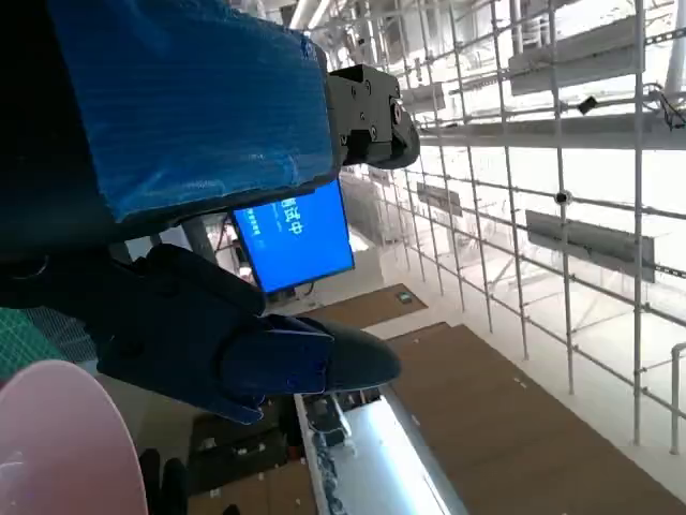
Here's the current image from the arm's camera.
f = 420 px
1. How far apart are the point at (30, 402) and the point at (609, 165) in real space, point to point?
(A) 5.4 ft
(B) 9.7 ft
B
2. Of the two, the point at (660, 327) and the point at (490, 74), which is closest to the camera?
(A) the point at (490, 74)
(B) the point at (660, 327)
B
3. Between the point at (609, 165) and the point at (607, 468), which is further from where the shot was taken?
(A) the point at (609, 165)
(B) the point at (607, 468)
A
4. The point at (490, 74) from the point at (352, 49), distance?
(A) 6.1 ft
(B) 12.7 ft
A
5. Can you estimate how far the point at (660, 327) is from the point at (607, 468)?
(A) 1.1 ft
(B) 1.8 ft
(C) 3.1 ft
C
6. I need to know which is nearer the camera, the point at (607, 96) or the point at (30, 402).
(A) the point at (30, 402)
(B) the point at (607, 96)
A
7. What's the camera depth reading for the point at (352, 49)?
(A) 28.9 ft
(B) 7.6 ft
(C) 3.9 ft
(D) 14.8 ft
D
